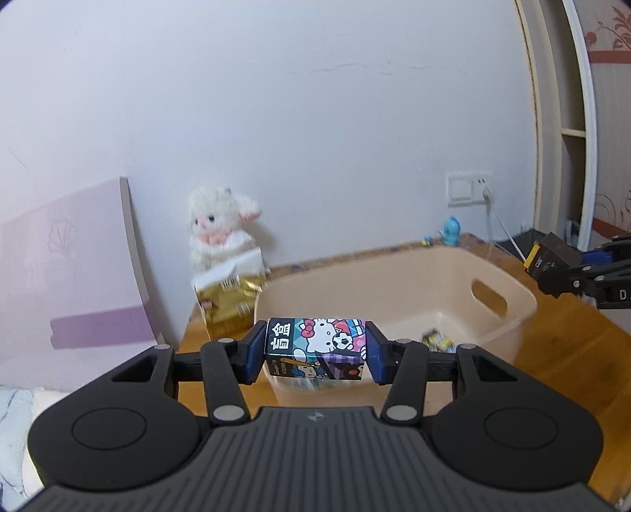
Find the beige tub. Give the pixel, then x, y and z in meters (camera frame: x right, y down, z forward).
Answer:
[394, 272], at (0.113, 0.022, 0.412)

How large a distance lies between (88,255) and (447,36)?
106.2 centimetres

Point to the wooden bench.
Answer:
[584,355]

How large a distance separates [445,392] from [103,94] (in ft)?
2.777

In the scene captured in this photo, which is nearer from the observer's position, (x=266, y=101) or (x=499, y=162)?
(x=266, y=101)

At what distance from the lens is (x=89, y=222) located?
1.754 feet

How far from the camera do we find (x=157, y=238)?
636mm

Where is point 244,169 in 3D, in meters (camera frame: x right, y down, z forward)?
(-0.158, -0.193, 0.623)

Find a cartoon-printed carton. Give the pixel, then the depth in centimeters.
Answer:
[316,349], 13.0 centimeters

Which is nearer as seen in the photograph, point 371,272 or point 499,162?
point 371,272

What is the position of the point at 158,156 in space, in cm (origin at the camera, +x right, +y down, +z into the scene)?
(-35.5, -22.7, 57.3)

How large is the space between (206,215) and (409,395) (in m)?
0.540

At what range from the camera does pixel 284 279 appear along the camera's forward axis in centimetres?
37.7

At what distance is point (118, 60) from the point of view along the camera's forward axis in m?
0.462

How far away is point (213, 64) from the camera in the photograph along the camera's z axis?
0.522 metres

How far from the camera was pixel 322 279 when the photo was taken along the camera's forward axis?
391 millimetres

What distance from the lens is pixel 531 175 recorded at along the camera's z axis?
0.752 metres

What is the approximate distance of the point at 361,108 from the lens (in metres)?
0.613

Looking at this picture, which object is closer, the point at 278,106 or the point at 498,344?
the point at 498,344

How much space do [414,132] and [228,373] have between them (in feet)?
2.357
